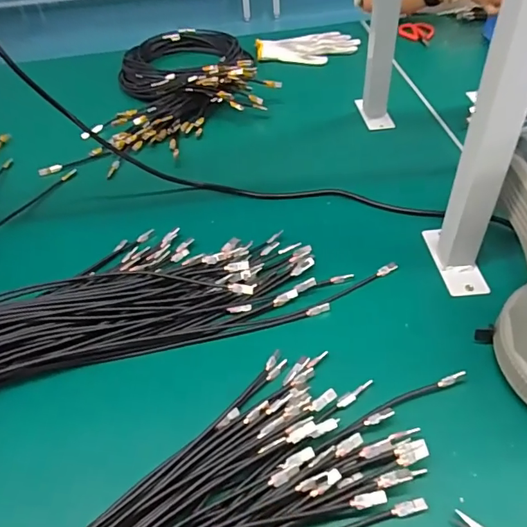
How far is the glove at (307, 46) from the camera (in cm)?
92.4
